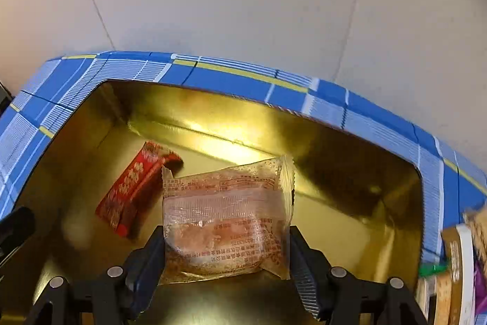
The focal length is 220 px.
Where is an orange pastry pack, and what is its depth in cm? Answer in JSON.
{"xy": [227, 220], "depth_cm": 10.6}
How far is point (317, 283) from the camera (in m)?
0.067
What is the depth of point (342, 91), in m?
0.194
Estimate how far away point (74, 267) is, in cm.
14.0
